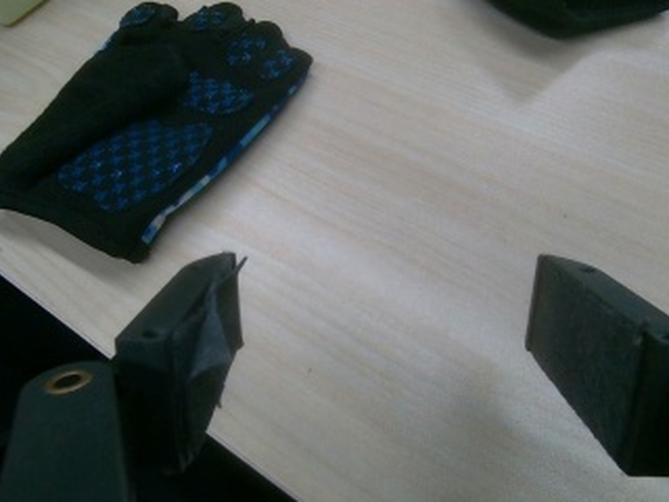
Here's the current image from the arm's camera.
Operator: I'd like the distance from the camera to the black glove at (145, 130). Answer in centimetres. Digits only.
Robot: 16.5
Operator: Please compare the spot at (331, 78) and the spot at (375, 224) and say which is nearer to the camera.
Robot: spot at (375, 224)
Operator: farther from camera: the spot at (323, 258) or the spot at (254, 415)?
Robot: spot at (323, 258)
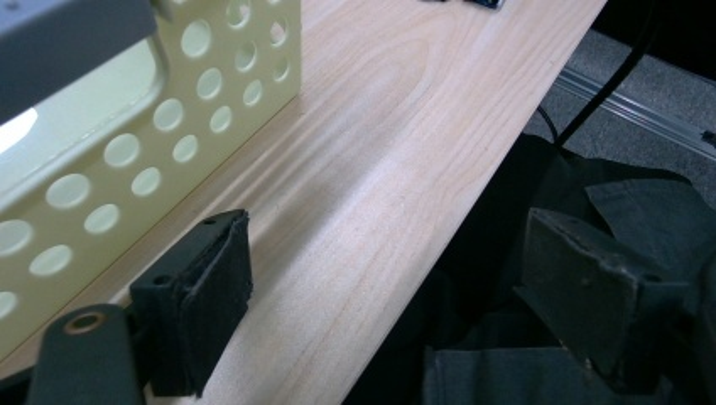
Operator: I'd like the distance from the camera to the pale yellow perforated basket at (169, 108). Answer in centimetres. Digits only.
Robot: 9.9
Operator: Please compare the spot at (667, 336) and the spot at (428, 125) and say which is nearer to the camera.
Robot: spot at (667, 336)
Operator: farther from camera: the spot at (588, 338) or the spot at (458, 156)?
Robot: spot at (458, 156)
